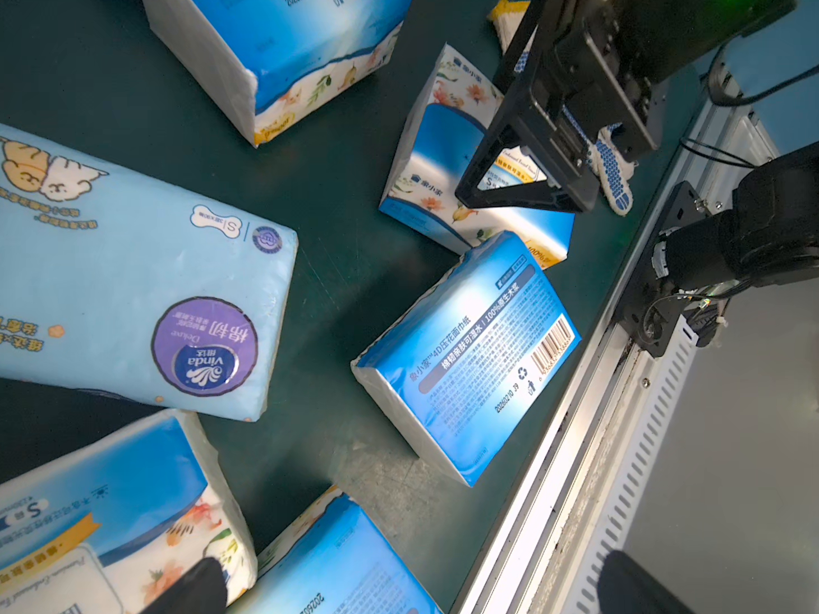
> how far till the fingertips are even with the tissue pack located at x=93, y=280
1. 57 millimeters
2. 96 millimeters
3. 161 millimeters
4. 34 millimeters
2
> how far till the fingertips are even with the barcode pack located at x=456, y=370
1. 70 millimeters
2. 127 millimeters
2
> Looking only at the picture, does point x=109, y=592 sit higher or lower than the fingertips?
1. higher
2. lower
2
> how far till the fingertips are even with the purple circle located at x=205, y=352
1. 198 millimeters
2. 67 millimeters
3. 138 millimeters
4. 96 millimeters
4
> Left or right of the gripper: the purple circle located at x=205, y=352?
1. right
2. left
2
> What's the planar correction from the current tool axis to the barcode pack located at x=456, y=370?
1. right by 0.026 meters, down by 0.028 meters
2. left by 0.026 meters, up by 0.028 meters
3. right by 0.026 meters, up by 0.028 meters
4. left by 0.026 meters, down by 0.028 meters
1
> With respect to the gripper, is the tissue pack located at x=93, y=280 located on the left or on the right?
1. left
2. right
1
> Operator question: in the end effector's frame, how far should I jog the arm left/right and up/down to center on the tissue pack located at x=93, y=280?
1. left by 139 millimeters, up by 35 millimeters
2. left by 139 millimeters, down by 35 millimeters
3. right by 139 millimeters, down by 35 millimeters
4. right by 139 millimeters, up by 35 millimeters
1
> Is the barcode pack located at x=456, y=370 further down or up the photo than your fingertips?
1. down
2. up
2
